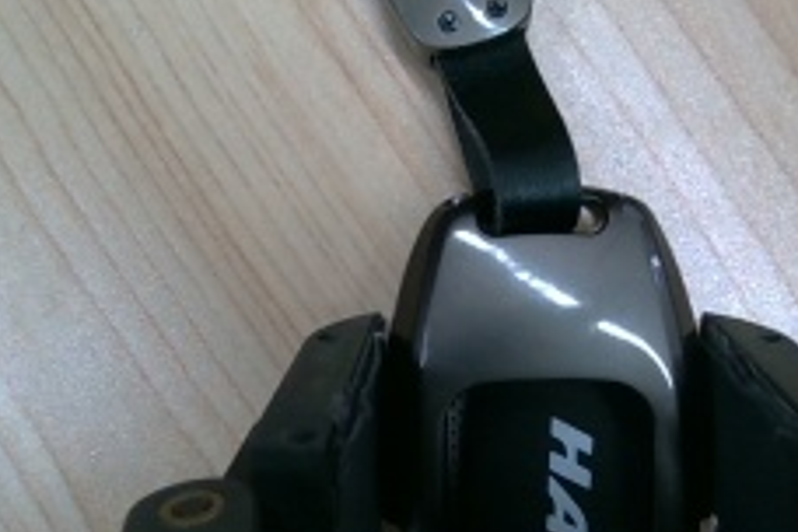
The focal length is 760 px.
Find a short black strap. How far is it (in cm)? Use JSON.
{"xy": [509, 120], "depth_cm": 8.2}
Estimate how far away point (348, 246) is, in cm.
11.0
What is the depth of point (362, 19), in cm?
11.0
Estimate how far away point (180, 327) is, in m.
0.111
